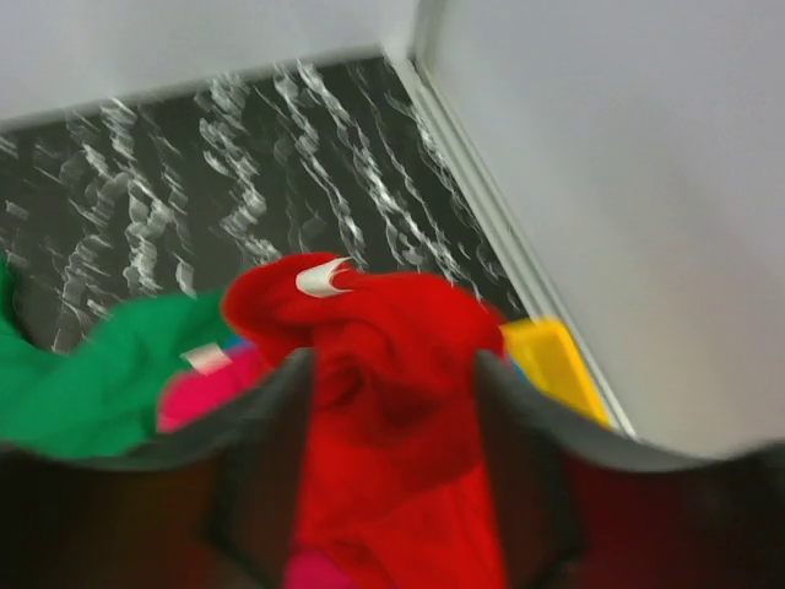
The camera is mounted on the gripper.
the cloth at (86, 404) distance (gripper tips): 15.0 inches
